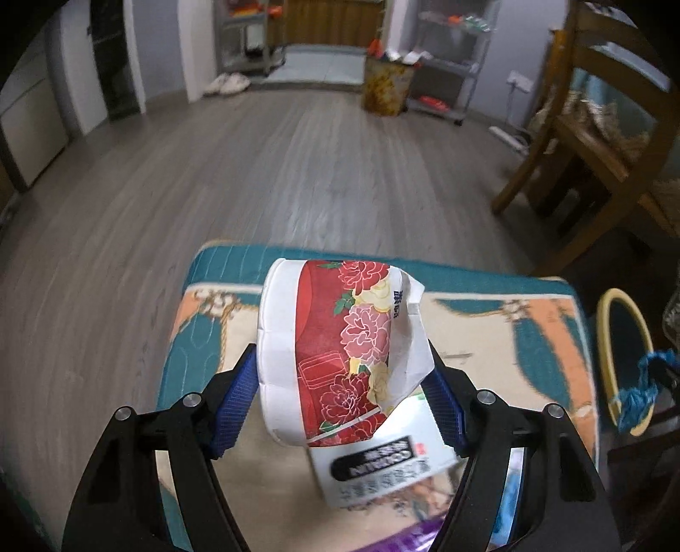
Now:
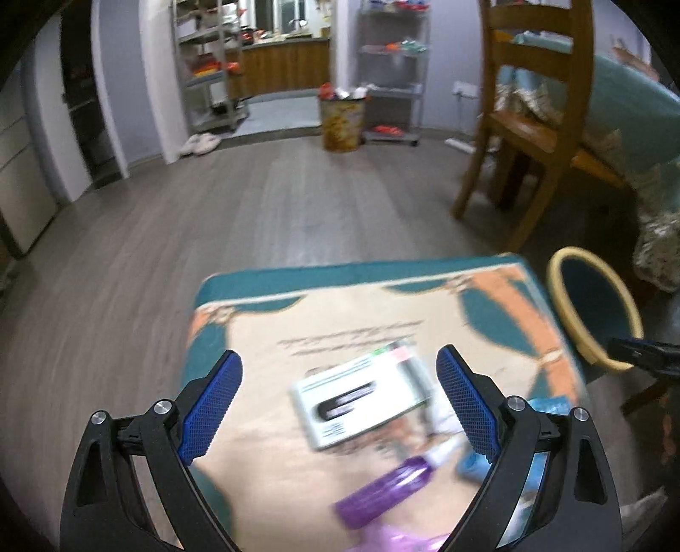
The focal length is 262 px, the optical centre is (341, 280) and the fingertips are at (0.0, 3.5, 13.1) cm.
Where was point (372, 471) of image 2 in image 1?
[384, 527]
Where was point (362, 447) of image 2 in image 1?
[378, 504]
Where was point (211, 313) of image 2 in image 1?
[205, 299]
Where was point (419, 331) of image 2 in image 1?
[467, 366]
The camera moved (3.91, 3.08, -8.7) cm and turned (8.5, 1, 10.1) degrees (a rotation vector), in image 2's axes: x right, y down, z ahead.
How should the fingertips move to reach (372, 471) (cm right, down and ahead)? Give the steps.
Match in image 1: (384, 527)
Lens distortion: too large to triangulate
Depth by eye ≈ 19.4 cm
Right of the camera ≈ 2.9 cm
Down from the camera ≈ 17.7 cm
Offset = (right, down, depth) - fingertips = (2.9, 17.7, 19.4) - (0.0, 3.5, 13.1) = (2.9, 14.2, 6.3) cm
Between the fingers? no
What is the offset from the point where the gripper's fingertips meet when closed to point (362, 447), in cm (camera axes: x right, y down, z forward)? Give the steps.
Match in image 1: (378, 504)
Lens distortion: too large to triangulate
Depth by eye ≈ 21.0 cm
Right of the camera ≈ 2.0 cm
Down from the camera ≈ 15.7 cm
Offset = (right, down, depth) - fingertips = (2.0, 15.7, 21.0) - (0.0, 3.5, 13.1) = (2.0, 12.2, 7.9) cm
Between the fingers? no
